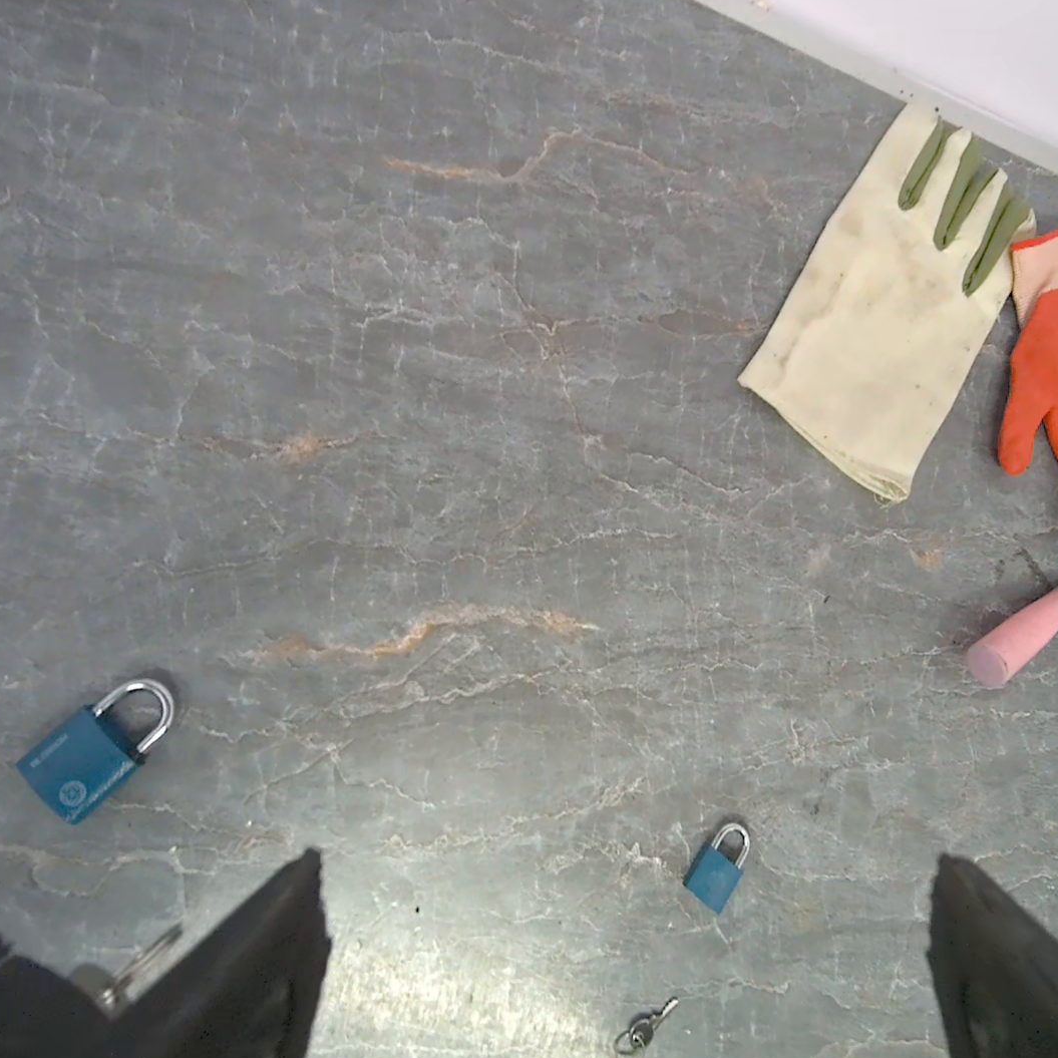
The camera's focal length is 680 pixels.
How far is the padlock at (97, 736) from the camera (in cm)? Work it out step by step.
Physical size ≈ 3.6 cm
Edges: (77, 712), (130, 773)
Size in the image = sqrt((130 - 77)^2 + (773 - 712)^2) = 81 px
Distance = focal length * physical size / size in the image = 680 * 3.6 / 81 = 30.2 cm
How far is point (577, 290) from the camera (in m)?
0.415
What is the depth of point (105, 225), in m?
0.364
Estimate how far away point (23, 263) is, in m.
0.352
